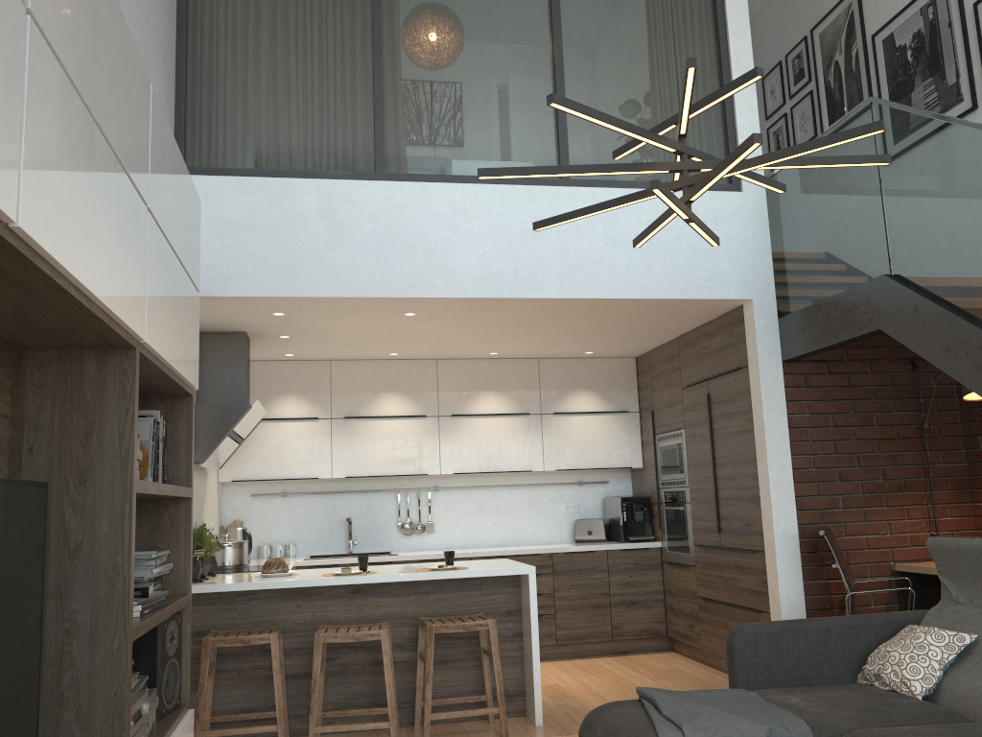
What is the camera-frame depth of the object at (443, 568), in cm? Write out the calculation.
Edges: (428, 568), (462, 567)
Physical size across the line of sight ≈ 19.1 cm
Apparent size = √((462 − 428)² + (568 − 567)²) = 34 px
Focal length ≈ 850 px
Depth = focal length × physical size / apparent size = 850 × 19.1 / 34 = 477.5 cm
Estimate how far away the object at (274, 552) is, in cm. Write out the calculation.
Edges: (257, 554), (295, 550)
Physical size across the line of sight ≈ 30.3 cm
Apparent size = √((295 − 257)² + (554 − 550)²) = 38 px
Depth = focal length × physical size / apparent size = 850 × 30.3 / 38 = 677.8 cm
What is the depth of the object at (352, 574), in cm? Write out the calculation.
Edges: (323, 575), (376, 573)
Physical size across the line of sight ≈ 29.6 cm
Apparent size = √((376 − 323)² + (575 − 573)²) = 53 px
Depth = focal length × physical size / apparent size = 850 × 29.6 / 53 = 474.7 cm
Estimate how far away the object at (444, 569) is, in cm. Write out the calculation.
Edges: (415, 569), (467, 568)
Physical size across the line of sight ≈ 29.7 cm
Apparent size = √((467 − 415)² + (569 − 568)²) = 52 px
Depth = focal length × physical size / apparent size = 850 × 29.7 / 52 = 485.5 cm
